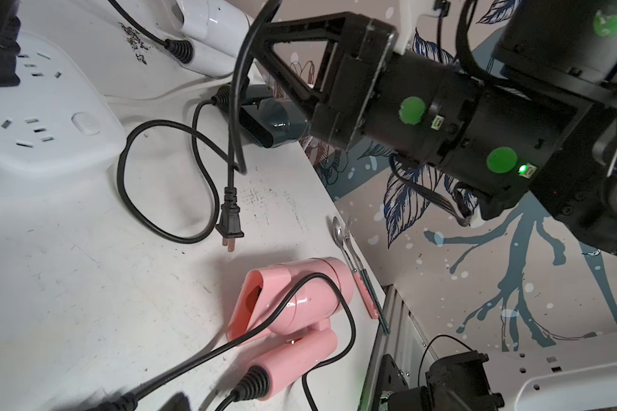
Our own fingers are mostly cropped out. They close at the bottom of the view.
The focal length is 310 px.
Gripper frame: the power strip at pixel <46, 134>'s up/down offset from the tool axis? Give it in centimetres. Around 4.9 centimeters up, I think.
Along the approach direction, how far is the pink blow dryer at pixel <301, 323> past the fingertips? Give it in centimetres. About 16.9 centimeters.
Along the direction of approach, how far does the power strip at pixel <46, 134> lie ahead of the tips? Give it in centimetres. 13.8 centimeters.
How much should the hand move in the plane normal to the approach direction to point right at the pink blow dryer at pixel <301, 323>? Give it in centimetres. Shift 0.9 centimeters left and 12.4 centimeters down.
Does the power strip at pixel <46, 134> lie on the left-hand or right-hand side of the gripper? Left, judging by the image.
